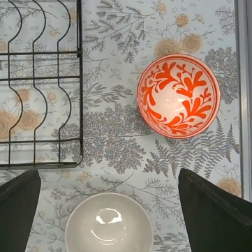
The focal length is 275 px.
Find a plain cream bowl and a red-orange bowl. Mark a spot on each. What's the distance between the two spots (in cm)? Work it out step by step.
Plain cream bowl: at (109, 236), depth ≈ 41.2 cm
Red-orange bowl: at (178, 95), depth ≈ 41.3 cm
Offset in the image plane ≈ 23.7 cm
Depth offset = 41.3 - 41.2 = 0.1 cm
Straight-line distance = sqrt(offset in the image plane^2 + depth offset^2) = sqrt(23.7^2 + 0.1^2) = 23.7 cm
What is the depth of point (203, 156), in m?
0.430
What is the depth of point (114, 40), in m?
0.424
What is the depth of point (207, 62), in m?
0.431
